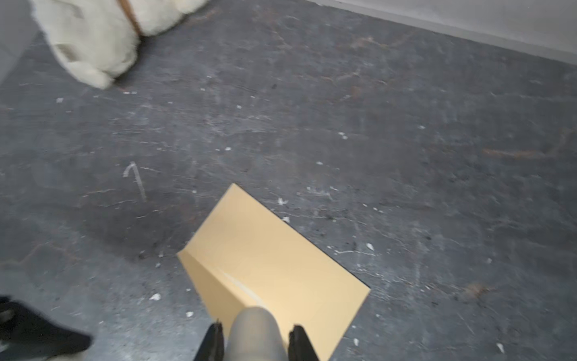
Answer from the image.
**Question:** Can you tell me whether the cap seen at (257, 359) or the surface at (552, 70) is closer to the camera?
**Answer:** the cap seen at (257, 359)

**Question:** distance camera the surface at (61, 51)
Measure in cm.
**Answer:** approximately 35.6cm

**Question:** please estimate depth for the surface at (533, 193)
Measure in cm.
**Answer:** approximately 37.5cm

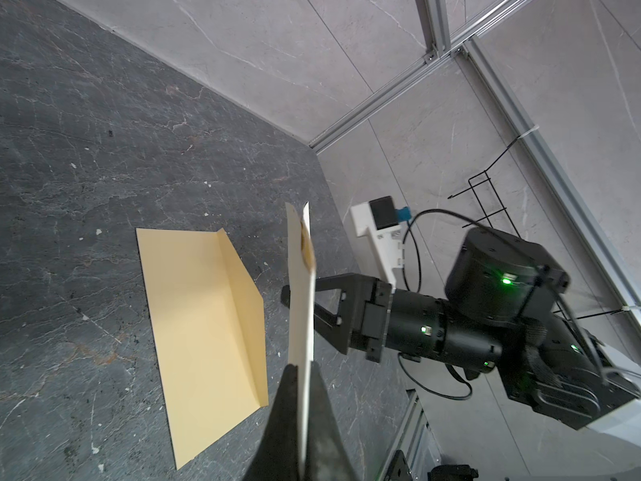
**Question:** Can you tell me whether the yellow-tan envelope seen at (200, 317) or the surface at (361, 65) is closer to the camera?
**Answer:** the yellow-tan envelope seen at (200, 317)

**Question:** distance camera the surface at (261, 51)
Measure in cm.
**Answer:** approximately 50.7cm

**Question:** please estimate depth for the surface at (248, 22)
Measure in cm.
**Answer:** approximately 44.7cm

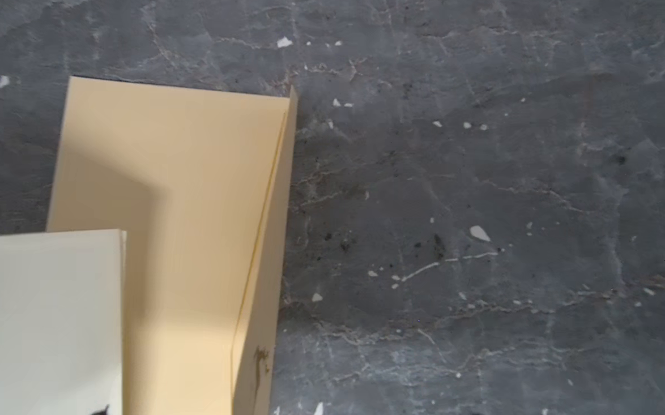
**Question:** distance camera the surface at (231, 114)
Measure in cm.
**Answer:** approximately 17.6cm

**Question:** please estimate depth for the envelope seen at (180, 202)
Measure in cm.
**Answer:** approximately 16.9cm

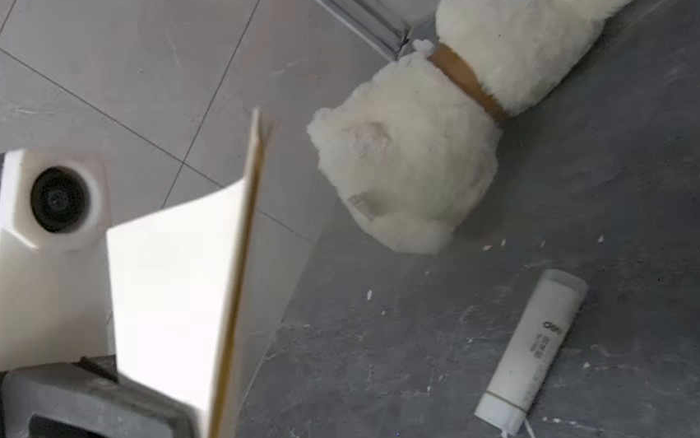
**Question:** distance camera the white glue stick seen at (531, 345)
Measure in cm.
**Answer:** approximately 36.8cm

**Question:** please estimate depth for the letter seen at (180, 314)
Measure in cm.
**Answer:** approximately 11.5cm

